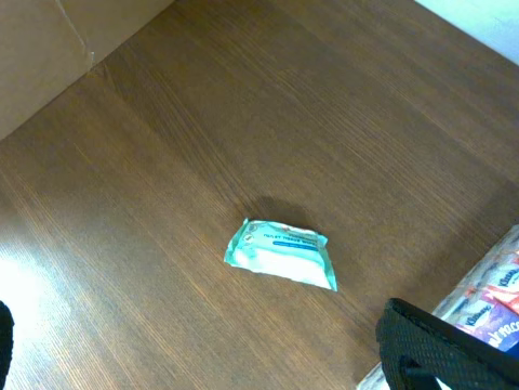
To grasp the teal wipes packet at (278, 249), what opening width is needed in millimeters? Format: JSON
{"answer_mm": 57}
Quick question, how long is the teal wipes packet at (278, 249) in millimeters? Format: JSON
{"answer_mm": 110}
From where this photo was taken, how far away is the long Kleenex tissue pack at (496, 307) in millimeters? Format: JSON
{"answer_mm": 341}
